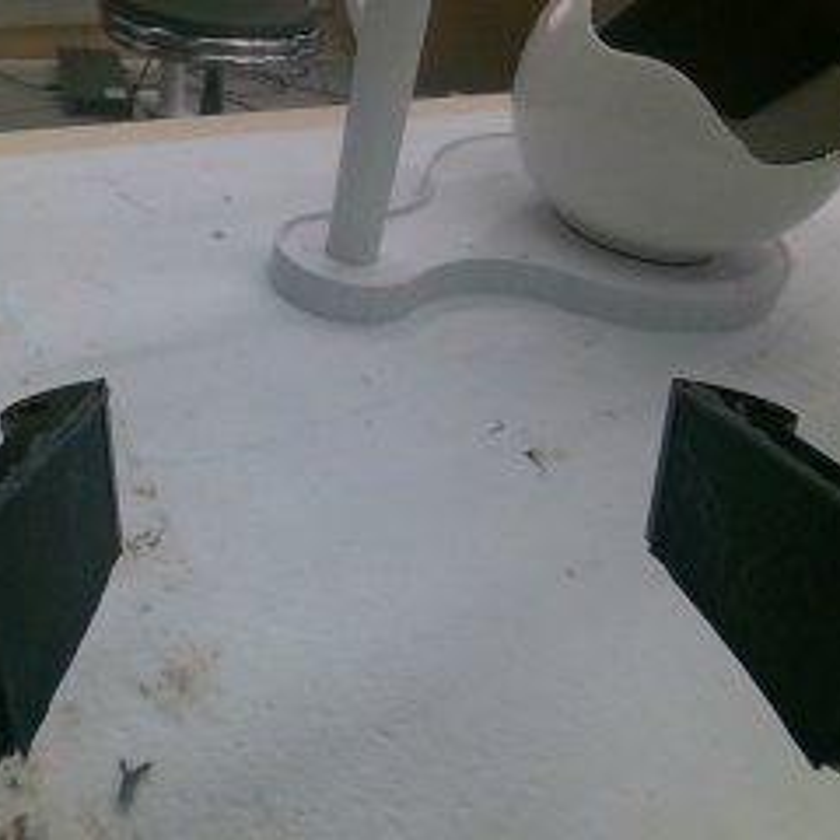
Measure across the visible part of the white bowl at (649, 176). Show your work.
Real size ≈ 12.2 cm
Opposite edges: (517, 104), (839, 185)
Apparent size = √((839 − 517)² + (185 − 104)²) = 332 px
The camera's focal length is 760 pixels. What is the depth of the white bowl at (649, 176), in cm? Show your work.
Distance = focal length × real size / apparent size = 760 × 12.2 / 332 = 27.9 cm
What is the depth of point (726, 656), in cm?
18.5
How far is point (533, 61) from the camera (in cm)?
29.6
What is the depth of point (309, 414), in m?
0.232
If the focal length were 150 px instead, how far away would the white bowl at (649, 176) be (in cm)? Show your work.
Distance = focal length × real size / apparent size = 150 × 12.2 / 332 = 5.5 cm
